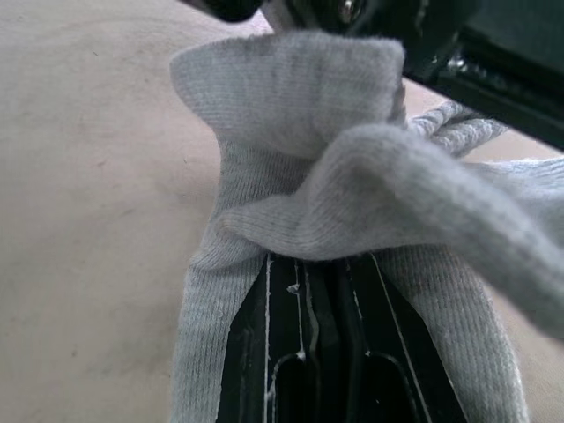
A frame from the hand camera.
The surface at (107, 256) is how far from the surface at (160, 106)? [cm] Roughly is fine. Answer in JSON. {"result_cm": 7}
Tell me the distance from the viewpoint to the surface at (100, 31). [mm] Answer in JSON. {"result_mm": 163}
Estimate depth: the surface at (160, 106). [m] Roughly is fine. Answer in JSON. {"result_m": 0.13}
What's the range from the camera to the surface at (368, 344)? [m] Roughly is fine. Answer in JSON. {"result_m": 0.06}
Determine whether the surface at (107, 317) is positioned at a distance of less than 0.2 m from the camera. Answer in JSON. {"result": true}
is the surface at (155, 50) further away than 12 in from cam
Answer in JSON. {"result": false}
